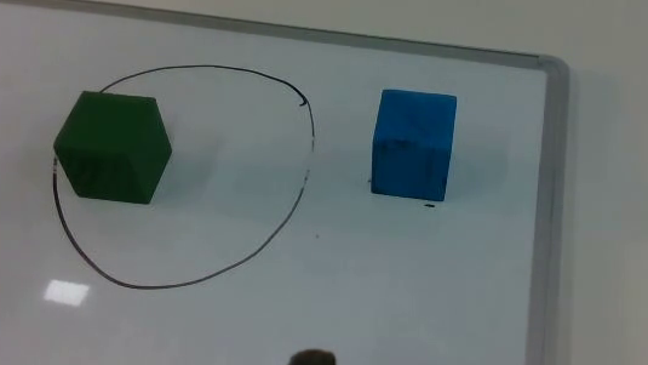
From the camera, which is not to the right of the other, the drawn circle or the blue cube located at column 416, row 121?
the drawn circle
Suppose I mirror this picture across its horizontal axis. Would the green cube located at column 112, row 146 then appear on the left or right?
left
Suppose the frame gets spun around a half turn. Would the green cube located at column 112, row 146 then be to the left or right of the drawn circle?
right
